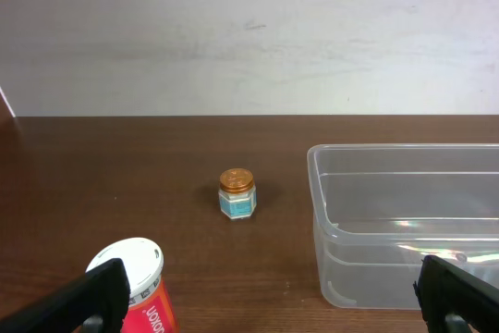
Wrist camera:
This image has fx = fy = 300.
Input: Which horizontal direction in the image must a gripper holding the gold-lidded Tiger Balm jar go to deliver it to the white cap seen at column 137, row 250, left or right?
Output: left
Input: To bring the white cap seen at column 137, row 250 into the middle of the view after focusing on the gold-lidded Tiger Balm jar, should I tell the operator to pan right or left?
Output: left
Input: Using a camera frame where z increases straight out from the lens, is the z value of the gold-lidded Tiger Balm jar larger than that of the white cap seen at column 137, row 250?
Output: yes
Input: A rope from the camera is just long enough to reach the gold-lidded Tiger Balm jar. Would it reach the white cap seen at column 137, row 250 too?
Output: yes
Input: Tearing strips off a print of this image starting at its bottom, which of the gold-lidded Tiger Balm jar or the white cap seen at column 137, row 250 is torn away first?
Output: the white cap
